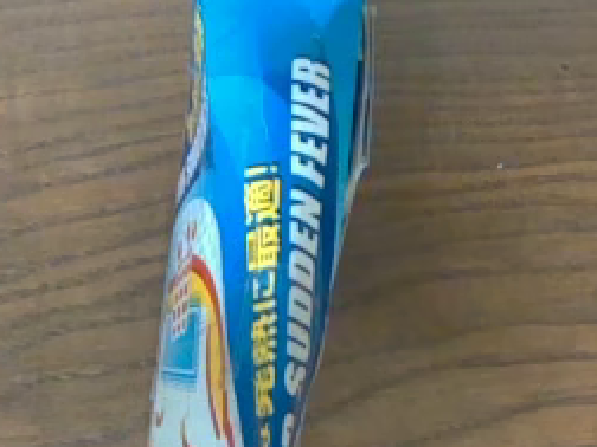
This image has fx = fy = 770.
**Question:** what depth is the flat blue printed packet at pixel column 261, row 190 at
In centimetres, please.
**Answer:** 9.8 centimeters

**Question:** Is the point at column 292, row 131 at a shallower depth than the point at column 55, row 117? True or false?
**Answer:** True

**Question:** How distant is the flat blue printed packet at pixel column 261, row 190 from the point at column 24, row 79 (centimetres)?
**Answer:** 13.8 centimeters

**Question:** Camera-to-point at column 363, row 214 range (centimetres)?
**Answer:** 21.2 centimeters

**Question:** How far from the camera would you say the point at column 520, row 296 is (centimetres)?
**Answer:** 21.1 centimeters

